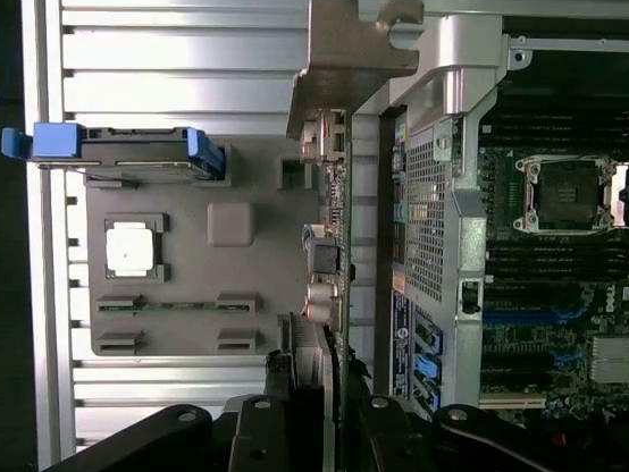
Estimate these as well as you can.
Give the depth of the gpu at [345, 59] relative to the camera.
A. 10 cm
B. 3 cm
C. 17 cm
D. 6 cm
A
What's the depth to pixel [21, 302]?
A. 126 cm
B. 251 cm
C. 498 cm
A
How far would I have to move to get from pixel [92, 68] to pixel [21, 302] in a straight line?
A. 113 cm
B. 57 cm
A
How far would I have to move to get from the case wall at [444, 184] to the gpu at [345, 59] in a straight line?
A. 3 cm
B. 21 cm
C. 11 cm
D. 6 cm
B
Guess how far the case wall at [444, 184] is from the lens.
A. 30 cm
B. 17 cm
A
